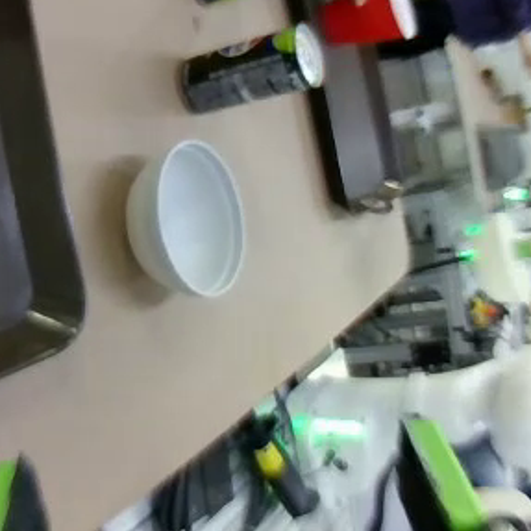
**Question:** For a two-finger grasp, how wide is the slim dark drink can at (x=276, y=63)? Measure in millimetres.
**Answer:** 47

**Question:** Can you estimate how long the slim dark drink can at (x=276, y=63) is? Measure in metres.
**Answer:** 0.123

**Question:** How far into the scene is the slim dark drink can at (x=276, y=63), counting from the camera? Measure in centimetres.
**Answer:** 51.6

